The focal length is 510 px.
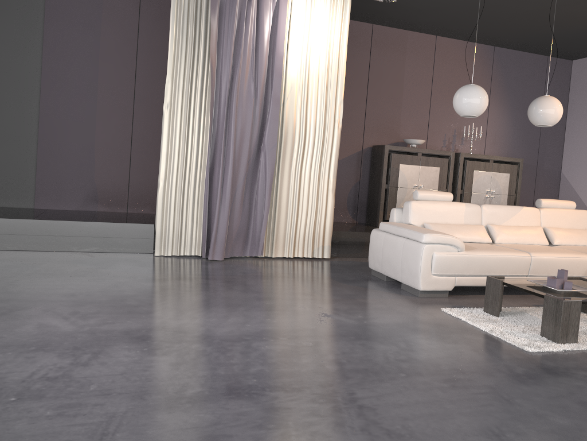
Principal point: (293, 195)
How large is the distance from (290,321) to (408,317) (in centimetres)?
87

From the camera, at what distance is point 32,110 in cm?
566

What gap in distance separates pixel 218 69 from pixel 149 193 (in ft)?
6.26

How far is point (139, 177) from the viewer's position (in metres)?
6.05

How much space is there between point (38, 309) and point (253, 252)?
2467 mm

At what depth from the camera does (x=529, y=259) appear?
440 cm

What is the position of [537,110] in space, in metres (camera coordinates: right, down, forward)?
(2.30, -0.80, 4.77)

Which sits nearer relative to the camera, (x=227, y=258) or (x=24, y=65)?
(x=227, y=258)

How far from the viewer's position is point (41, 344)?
8.23 feet

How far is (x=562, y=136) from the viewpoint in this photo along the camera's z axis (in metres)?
8.00

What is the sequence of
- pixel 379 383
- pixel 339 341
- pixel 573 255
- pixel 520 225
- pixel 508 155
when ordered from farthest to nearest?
pixel 508 155 → pixel 520 225 → pixel 573 255 → pixel 339 341 → pixel 379 383

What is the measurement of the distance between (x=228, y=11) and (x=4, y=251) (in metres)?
3.08

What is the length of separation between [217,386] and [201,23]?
3846 millimetres

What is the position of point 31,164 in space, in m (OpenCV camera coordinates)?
(-2.94, -0.35, 5.70)

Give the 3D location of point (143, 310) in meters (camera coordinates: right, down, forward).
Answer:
(-0.94, 0.73, 3.19)

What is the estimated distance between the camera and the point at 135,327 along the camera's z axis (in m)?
2.87

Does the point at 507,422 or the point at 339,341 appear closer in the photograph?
the point at 507,422

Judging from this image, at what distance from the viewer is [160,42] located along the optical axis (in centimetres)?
602

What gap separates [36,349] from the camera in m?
2.43

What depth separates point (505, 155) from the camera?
25.2ft

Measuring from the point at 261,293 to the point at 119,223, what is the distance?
6.45ft

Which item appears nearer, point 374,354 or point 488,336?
point 374,354

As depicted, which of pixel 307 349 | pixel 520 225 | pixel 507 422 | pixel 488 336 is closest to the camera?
pixel 507 422
